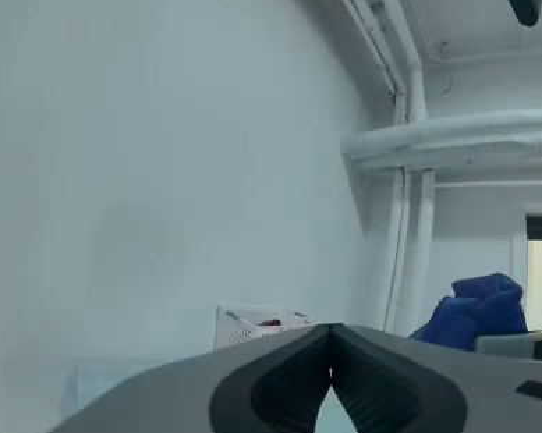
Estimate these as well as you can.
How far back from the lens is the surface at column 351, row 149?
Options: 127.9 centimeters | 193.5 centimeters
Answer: 127.9 centimeters
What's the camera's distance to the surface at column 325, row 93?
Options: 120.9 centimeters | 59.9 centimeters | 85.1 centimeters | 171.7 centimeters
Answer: 120.9 centimeters
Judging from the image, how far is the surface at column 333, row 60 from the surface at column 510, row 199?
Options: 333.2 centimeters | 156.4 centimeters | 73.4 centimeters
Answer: 156.4 centimeters
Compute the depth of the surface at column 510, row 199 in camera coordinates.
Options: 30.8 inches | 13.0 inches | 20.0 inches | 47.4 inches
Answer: 30.8 inches
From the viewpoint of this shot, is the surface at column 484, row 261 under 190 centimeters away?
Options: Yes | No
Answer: Yes
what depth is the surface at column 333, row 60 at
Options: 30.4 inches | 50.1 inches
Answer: 50.1 inches
